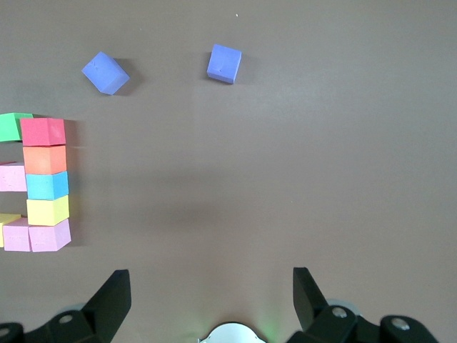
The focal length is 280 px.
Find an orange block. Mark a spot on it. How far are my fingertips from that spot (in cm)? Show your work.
Where the fingertips would meet: at (211, 273), depth ≈ 16.4 cm
Orange block: at (41, 160), depth ≈ 61.7 cm
Ahead = object depth − fingertip depth = 61.7 − 16.4 = 45.3 cm
Right of the fingertips ≈ -41.3 cm
Down from the fingertips ≈ -8.7 cm
Distance = √(ahead² + right² + down²) = √(45.3² + (-41.3)² + (-8.7)²) = 61.9 cm
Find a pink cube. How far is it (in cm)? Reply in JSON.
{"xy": [46, 239], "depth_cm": 64.4}
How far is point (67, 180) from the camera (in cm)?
68.5
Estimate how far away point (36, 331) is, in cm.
10.6
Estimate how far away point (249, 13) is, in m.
0.614
